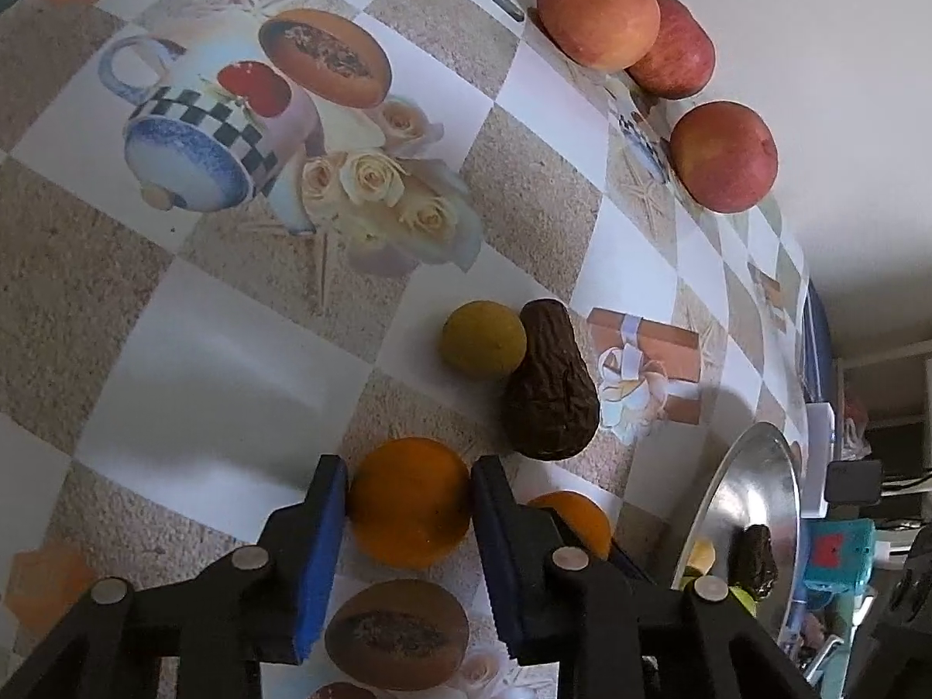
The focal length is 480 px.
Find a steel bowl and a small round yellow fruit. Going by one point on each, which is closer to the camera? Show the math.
Steel bowl: at (754, 488), depth ~ 24.7 cm
Small round yellow fruit: at (483, 341), depth ~ 13.8 cm
Comparison: 13.8 < 24.7
Answer: small round yellow fruit
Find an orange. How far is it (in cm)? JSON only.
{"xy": [410, 513], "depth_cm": 11.0}
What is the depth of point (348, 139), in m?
0.15
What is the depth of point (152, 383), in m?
0.11
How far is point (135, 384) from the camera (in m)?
0.11
